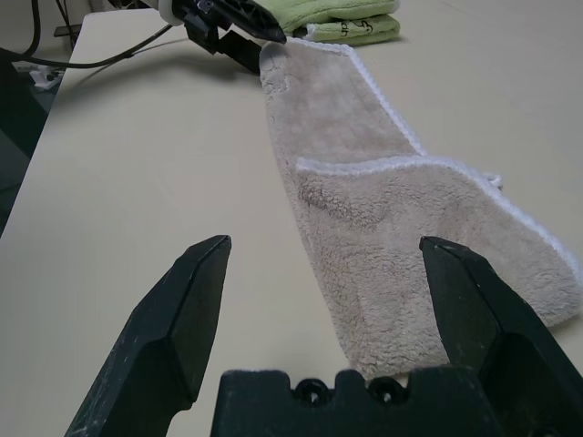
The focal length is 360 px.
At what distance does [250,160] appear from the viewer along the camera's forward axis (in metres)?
0.29

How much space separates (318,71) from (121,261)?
0.29 meters

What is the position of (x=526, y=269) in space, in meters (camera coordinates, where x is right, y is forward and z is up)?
(0.135, 0.199, -0.028)

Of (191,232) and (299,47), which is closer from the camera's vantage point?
(191,232)

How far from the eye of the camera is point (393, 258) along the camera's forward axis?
209 millimetres

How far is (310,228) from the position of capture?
22.8 centimetres

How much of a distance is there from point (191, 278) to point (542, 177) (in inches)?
11.90

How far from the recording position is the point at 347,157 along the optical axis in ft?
0.94

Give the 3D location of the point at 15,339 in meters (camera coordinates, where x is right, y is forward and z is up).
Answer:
(-0.141, 0.183, -0.062)

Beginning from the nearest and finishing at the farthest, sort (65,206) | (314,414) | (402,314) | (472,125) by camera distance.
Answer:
(314,414) < (402,314) < (65,206) < (472,125)

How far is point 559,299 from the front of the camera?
18.9 centimetres

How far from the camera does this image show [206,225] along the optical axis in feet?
0.79

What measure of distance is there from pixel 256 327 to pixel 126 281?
0.273 feet

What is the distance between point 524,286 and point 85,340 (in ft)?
0.77

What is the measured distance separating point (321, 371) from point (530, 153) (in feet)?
0.89

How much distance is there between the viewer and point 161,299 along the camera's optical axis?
3.40 inches

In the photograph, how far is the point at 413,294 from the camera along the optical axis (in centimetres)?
19.7

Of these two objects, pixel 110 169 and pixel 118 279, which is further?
pixel 110 169

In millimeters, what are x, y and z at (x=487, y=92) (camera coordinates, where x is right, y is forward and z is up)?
(220, 387, 140)

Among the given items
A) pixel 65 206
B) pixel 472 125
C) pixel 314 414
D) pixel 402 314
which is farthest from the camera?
pixel 472 125

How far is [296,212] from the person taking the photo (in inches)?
9.69

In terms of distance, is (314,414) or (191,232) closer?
(314,414)
